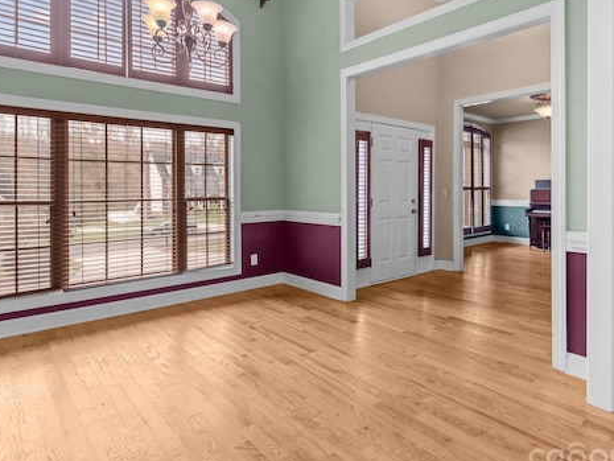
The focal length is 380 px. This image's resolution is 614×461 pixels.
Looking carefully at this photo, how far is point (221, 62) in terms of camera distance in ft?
15.3

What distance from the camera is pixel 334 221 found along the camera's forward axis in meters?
4.45

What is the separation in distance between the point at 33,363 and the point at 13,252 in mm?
1125

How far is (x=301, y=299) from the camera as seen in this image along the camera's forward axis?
452 centimetres

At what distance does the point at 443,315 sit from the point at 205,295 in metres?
2.69

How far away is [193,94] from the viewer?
174 inches

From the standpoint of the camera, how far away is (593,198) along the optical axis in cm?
201

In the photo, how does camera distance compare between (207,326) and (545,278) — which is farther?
(545,278)

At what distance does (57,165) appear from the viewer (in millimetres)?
3768

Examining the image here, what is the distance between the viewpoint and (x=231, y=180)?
4787mm

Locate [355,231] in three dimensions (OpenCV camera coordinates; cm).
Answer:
(58, 1, 443)

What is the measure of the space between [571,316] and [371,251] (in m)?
2.78

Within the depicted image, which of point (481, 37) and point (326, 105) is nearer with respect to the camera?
point (481, 37)

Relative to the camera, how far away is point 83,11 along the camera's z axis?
381 cm

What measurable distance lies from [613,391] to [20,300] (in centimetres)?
450

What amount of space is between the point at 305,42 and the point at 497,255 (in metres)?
5.31

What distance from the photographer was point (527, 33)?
4.62 m

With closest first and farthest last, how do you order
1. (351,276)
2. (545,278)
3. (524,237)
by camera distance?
(351,276)
(545,278)
(524,237)

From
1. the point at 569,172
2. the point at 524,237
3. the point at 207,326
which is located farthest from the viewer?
the point at 524,237

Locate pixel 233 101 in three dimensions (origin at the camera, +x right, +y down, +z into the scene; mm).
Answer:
(-884, -1584, 4702)

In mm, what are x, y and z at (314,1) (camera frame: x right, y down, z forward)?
(106, -2778, 4540)

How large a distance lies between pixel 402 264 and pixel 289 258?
64.3 inches

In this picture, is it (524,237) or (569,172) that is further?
(524,237)
